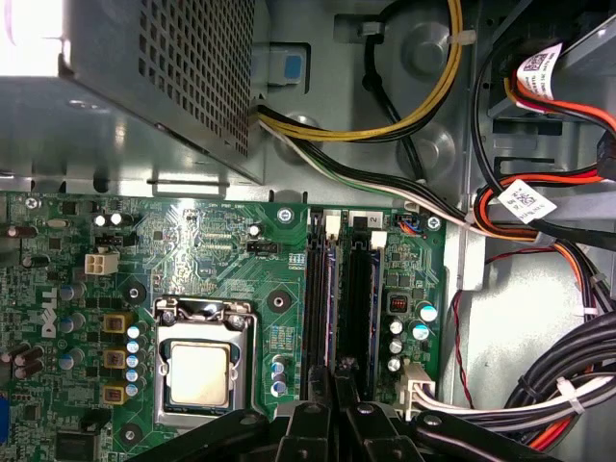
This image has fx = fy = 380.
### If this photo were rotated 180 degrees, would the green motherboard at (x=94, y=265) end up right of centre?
yes

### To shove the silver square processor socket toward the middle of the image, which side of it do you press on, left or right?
left

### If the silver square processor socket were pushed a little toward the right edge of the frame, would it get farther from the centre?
no

